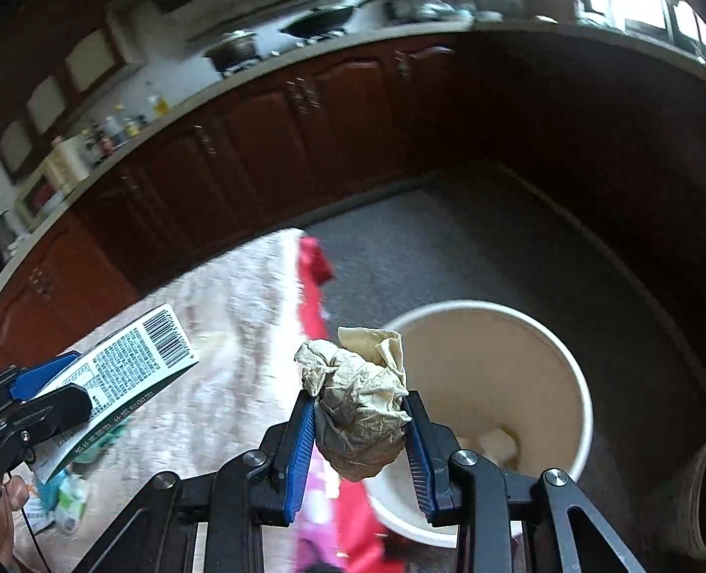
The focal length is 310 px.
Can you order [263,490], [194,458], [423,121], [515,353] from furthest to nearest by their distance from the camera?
1. [423,121]
2. [515,353]
3. [194,458]
4. [263,490]

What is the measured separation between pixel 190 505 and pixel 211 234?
144.1 centimetres

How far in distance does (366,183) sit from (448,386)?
1.14 meters

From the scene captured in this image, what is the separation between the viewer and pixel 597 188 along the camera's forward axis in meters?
0.76

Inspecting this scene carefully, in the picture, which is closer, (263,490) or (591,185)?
(263,490)

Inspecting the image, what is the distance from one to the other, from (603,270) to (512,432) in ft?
2.69

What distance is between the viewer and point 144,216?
1.15 m

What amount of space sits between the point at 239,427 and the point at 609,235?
46.58 inches

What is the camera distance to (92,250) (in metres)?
1.09

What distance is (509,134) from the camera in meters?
1.12

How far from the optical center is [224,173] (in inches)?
45.66

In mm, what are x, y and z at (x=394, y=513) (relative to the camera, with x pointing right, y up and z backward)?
(38, -203, -220)

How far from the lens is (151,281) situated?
1.36 meters

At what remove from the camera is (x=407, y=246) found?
45.95 inches

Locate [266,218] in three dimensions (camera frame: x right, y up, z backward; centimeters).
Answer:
(-39.5, 31.8, -135.5)

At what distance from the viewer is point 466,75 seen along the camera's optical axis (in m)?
1.08

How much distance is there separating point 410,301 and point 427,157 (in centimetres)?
77.6

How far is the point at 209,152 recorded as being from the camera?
1.08 meters

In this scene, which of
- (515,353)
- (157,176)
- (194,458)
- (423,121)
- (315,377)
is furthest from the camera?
(423,121)

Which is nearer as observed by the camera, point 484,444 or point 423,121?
point 484,444

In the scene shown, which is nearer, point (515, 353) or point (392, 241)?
point (515, 353)

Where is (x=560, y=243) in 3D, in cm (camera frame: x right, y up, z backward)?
(76.6, 18.3, -95.2)

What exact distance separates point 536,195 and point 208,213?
1462 mm
